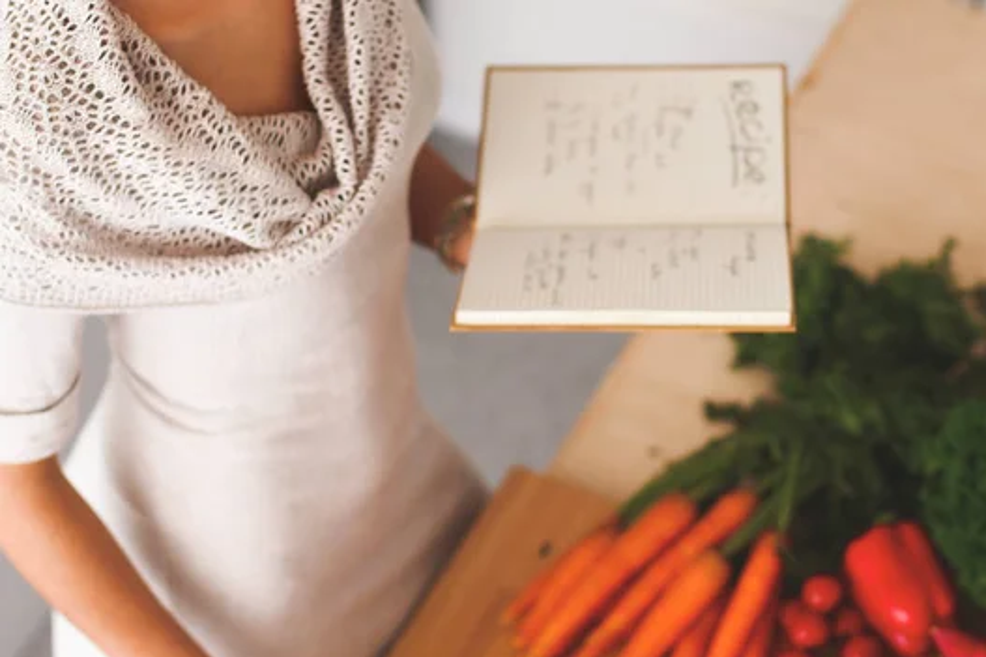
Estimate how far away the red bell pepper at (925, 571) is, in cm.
101.8
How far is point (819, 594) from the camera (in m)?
1.025
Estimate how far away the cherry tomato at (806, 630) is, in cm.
101.9
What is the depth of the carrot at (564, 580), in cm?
105.9
